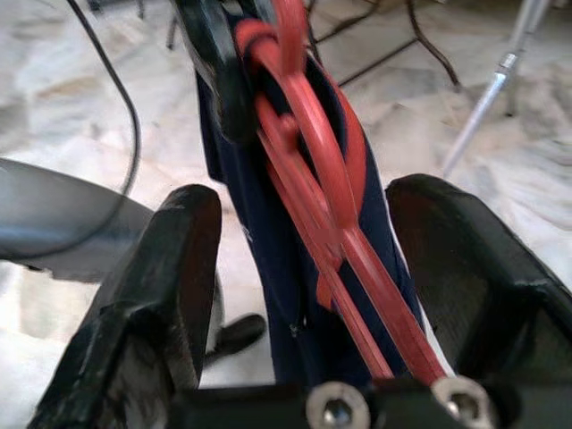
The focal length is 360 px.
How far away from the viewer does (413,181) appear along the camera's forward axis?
8.9 cm

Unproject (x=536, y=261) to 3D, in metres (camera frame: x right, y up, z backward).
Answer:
(0.044, -0.009, -0.062)

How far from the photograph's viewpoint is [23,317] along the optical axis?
894mm

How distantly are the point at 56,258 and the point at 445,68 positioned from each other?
1.188 meters

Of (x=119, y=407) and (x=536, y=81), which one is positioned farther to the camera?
(x=536, y=81)

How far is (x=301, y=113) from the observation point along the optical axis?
8.7 cm

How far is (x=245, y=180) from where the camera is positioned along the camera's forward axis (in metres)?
0.152

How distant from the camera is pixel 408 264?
0.291 feet

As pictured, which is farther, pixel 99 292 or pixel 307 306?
pixel 307 306

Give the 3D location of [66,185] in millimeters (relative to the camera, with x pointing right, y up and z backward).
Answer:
(-189, 20, -306)

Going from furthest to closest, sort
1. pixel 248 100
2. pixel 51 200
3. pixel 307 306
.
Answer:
pixel 51 200 → pixel 307 306 → pixel 248 100

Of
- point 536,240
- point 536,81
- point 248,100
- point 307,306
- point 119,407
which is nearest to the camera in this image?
point 119,407

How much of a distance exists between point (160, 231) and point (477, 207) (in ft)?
0.210

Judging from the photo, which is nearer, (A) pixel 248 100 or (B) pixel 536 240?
(A) pixel 248 100

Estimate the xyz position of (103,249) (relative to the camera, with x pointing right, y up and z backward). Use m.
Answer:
(-0.165, -0.037, -0.321)

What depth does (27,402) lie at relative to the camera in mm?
782

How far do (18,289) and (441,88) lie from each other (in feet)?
4.519

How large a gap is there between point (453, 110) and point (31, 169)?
1.120 m

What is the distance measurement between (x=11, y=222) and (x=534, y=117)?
125.6 centimetres

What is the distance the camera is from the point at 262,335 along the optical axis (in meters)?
0.830

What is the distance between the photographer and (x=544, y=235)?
86.5 centimetres

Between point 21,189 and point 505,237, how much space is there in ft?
1.071

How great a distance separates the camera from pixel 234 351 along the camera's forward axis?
0.815 meters
